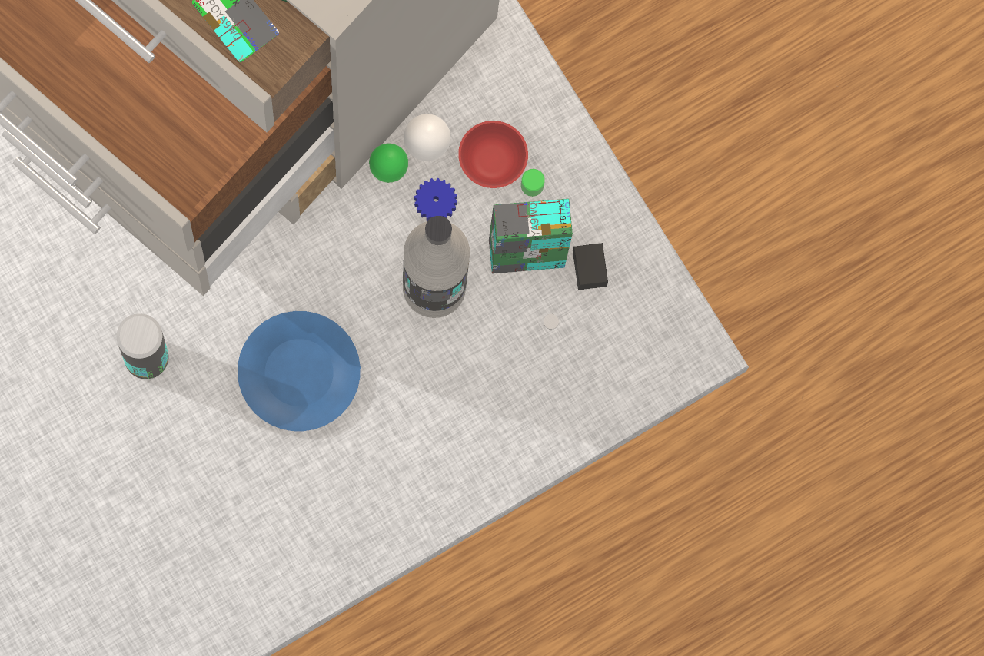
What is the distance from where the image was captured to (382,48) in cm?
387.7

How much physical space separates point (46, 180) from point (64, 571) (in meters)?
0.475

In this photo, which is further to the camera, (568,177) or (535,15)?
(535,15)

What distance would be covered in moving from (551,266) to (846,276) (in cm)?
96.9

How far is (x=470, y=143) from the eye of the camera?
4.273 metres

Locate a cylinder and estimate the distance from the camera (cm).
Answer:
(533, 182), 424.9 cm

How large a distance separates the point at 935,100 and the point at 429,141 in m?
1.185

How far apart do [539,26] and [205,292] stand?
1.213m

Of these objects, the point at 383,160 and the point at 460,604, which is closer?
the point at 383,160

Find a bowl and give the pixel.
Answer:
(493, 154)

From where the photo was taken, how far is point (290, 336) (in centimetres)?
422.4

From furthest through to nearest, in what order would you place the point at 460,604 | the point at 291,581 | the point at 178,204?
1. the point at 460,604
2. the point at 291,581
3. the point at 178,204

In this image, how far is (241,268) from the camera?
424.5cm

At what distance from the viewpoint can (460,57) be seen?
4.301 m

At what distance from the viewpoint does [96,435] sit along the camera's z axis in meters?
4.198

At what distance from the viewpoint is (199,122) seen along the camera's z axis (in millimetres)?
3884

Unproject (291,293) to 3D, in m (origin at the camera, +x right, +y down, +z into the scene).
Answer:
(-0.240, -0.042, 4.241)

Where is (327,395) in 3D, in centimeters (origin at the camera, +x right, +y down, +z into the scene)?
(-19.6, 8.1, 421.1)

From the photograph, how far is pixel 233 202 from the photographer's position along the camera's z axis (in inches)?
153.62
